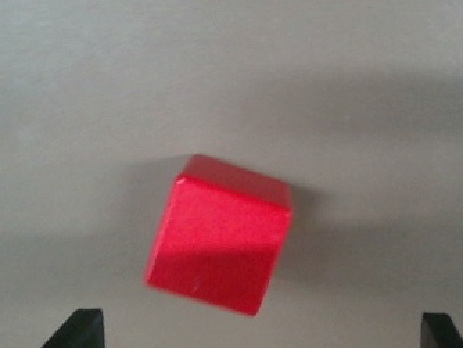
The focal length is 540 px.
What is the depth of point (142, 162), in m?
0.263
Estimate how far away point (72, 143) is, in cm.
26.0
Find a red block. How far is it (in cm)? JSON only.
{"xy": [226, 221], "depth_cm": 22.2}
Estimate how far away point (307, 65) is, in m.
0.260
